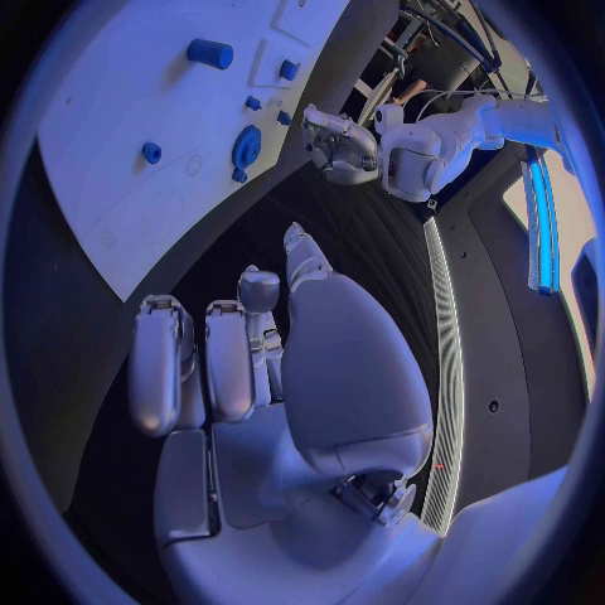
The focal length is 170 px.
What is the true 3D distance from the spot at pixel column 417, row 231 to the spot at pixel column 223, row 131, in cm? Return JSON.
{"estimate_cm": 272.5}
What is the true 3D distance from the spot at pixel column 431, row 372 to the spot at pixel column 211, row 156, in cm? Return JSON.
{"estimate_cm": 152.5}
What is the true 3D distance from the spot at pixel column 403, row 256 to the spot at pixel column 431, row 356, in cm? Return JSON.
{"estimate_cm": 73.3}
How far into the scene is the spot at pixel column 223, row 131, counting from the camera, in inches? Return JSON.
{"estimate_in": 6.3}
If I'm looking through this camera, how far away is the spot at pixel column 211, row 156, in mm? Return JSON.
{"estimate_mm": 171}
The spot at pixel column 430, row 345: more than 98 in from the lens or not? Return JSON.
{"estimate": false}
